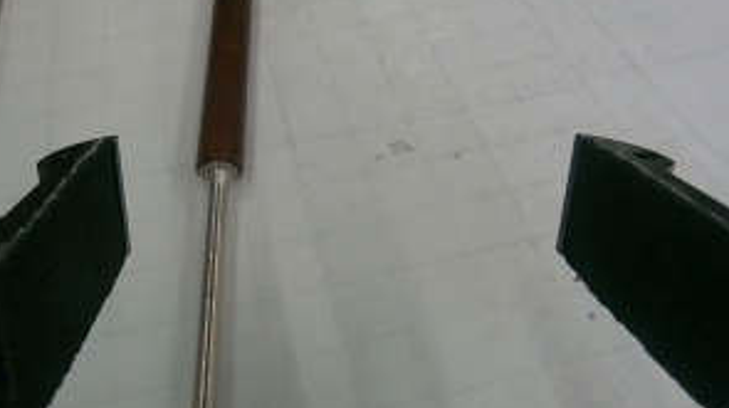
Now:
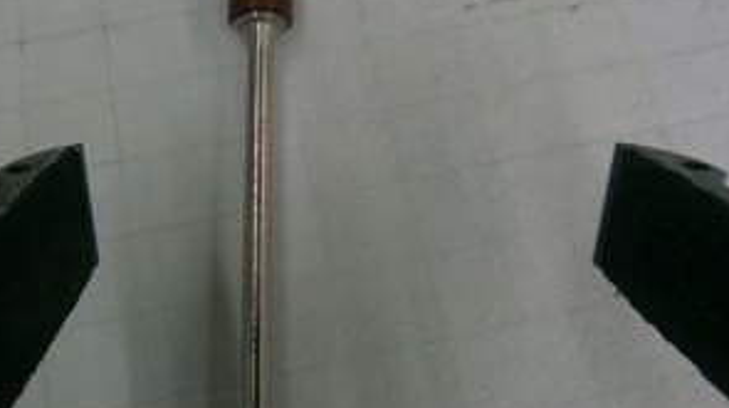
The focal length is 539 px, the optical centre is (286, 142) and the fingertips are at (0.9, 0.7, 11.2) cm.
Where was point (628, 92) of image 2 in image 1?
[502, 213]
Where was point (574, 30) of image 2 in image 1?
[458, 170]
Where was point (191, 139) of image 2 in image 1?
[165, 259]
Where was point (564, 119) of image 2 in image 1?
[454, 234]
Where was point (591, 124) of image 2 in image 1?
[476, 237]
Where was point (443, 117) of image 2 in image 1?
[360, 236]
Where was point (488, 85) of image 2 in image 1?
[393, 211]
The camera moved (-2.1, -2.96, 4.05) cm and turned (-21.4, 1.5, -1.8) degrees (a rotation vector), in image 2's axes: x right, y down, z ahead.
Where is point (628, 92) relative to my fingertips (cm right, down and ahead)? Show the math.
In image 1: (502, 213)
Lens distortion: small
Corrected for the turn = (502, 213) rotated by (21.4, -1.5, 1.8) degrees = (490, 16)
Disparity in x = 490 − 628 = -138 px
Pixels from centre = 490 − 286 = 204 px
Depth = (focal length × move right − pixels from centre × move ahead) / disparity = (539 × (-2.1) − 204 × 4.05) / (-138) = (-1131.9 − 826.2) / (-138) = -1958.1 / (-138) = 14.2 cm
Right of the camera = (x − centre x) × depth / focal length = (628 − 286) × 14.2 / 539 = 9.0 cm
Down from the camera = (y − centre y) × depth / focal length = (92 − 142) × 14.2 / 539 = -1.3 cm
Offset = (right, down, depth) − fingertips = (9.0, -1.3, 14.2) − (0.9, 0.7, 11.2) = (8.1, -2.0, 3.0) cm
Is that point where the fingertips would close? no
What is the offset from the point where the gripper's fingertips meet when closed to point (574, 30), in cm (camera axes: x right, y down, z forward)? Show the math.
In image 1: (458, 170)
Lens distortion: small
Corrected for the turn = (458, 170) rotated by (21.4, -1.5, 1.8) degrees = (453, -31)
Disparity in x = 453 − 574 = -121 px
Pixels from centre = 453 − 286 = 167 px
Depth = (focal length × move right − pixels from centre × move ahead) / disparity = (539 × (-2.1) − 167 × 4.05) / (-121) = (-1131.9 − 676.35) / (-121) = -1808.25 / (-121) = 14.9 cm
Right of the camera = (x − centre x) × depth / focal length = (574 − 286) × 14.9 / 539 = 8.0 cm
Down from the camera = (y − centre y) × depth / focal length = (30 − 142) × 14.9 / 539 = -3.1 cm
Offset = (right, down, depth) − fingertips = (8.0, -3.1, 14.9) − (0.9, 0.7, 11.2) = (7.1, -3.8, 3.7) cm
Is that point where the fingertips would close? no
